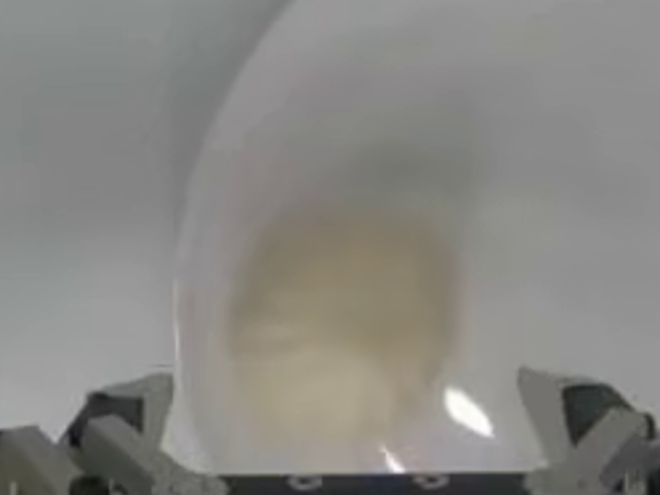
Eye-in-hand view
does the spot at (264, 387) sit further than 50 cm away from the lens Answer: no
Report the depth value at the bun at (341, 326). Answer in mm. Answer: around 328 mm
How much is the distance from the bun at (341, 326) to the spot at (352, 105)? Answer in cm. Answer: around 8.1 cm
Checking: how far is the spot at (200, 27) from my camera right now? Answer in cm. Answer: around 31.7 cm
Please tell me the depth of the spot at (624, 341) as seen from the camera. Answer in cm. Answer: around 33.0 cm
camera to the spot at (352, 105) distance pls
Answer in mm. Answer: around 311 mm
